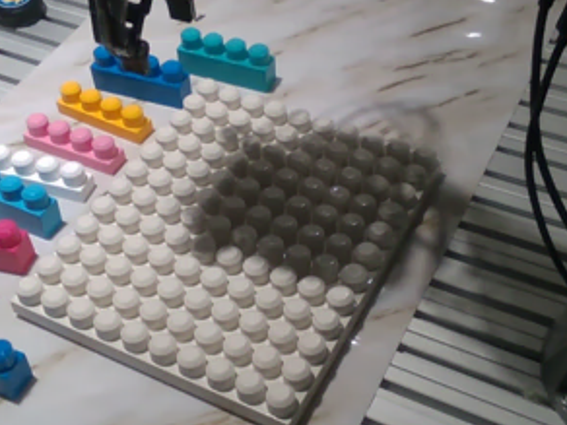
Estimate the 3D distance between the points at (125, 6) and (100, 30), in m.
0.031
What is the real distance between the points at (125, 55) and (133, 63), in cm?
1.0
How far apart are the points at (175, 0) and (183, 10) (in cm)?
1.1
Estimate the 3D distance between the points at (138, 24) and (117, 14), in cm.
3.6
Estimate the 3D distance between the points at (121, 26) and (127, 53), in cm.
4.0
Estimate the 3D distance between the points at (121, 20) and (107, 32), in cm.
2.4
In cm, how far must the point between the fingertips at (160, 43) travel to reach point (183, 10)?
4.4
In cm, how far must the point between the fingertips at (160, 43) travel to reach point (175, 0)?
4.7
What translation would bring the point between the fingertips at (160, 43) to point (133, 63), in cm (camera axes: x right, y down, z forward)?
-1.8, 2.6, -4.5
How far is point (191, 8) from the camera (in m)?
0.842
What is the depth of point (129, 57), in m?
0.778
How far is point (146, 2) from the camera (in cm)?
75.5
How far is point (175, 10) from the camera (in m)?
0.853
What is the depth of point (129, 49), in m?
0.772
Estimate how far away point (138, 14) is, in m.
0.755
